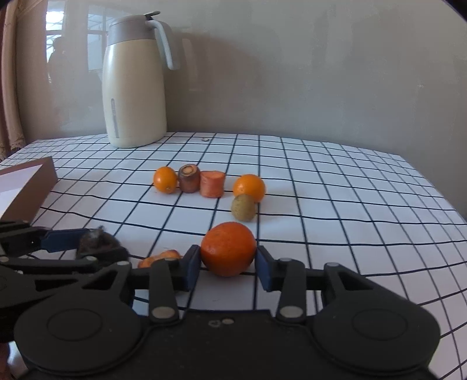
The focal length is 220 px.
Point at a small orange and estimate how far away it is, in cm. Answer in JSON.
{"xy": [164, 176], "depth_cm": 25.3}
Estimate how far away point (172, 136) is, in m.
0.454
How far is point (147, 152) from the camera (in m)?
0.381
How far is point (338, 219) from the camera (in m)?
0.229
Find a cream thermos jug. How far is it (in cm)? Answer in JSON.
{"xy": [133, 98], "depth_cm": 34.8}
